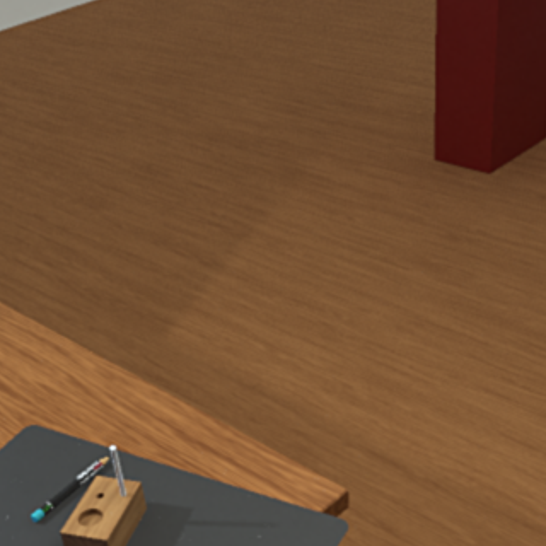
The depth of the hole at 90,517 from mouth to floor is 0.3 inches.
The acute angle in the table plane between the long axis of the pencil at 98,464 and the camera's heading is 38°.
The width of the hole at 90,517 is 1.1 inches.
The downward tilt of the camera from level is 29°.
